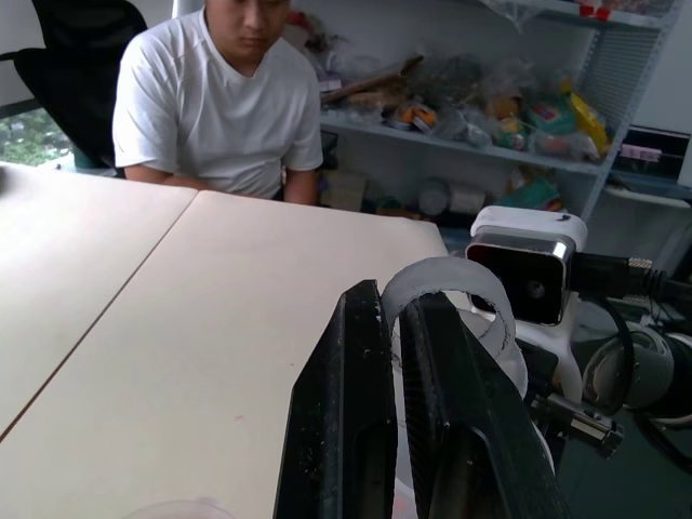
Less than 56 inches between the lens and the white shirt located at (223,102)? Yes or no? yes
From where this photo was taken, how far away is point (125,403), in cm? 32.0 centimetres
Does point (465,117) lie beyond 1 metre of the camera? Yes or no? yes
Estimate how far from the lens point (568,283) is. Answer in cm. 17.6 centimetres
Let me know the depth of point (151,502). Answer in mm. 261 millimetres
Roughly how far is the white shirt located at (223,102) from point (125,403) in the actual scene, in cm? 74.4 centimetres
